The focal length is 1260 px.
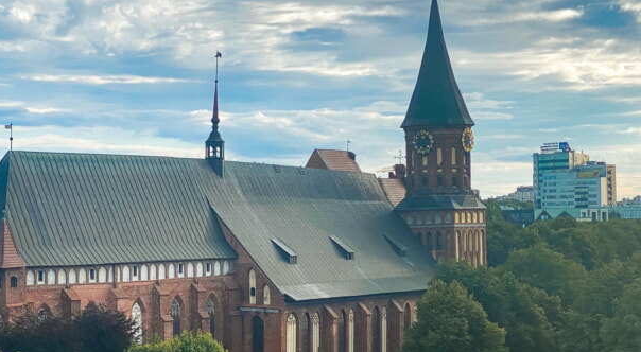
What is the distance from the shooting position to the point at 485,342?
262ft

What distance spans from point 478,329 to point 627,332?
60.2 ft

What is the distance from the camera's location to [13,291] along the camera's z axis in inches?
3035

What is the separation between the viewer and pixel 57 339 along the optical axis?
70278mm

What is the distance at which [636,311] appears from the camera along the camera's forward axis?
208 feet

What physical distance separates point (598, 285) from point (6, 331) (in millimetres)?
33863

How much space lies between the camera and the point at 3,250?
252 ft

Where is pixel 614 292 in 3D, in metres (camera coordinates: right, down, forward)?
(16.57, 6.56, 72.31)

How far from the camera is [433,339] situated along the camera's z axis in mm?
78969

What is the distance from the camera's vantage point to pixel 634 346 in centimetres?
6236

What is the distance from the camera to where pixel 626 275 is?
72867 millimetres

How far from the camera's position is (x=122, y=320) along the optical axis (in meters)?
74.2

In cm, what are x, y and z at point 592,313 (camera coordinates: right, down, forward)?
(1524, 772, 7183)

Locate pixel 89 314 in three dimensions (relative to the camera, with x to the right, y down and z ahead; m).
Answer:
(-13.51, 8.12, 73.13)
